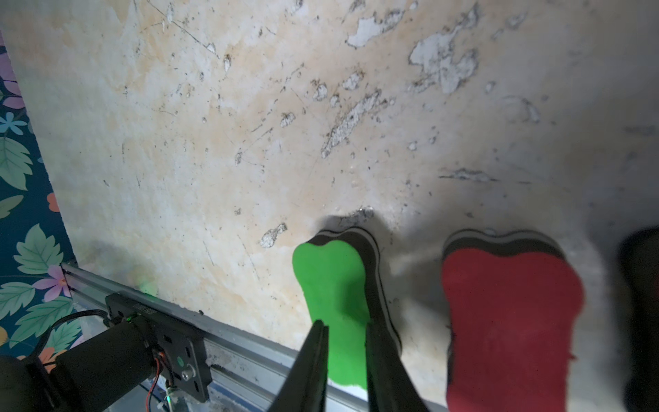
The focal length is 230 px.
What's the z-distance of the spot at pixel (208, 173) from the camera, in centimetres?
~16.2 centimetres

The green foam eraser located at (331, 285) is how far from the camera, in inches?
~4.0 inches

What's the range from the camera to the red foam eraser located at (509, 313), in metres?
~0.073 metres

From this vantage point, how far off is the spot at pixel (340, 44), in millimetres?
~101 millimetres

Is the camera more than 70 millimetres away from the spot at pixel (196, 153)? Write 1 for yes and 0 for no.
1

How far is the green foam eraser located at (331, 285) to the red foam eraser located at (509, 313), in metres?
~0.064 metres

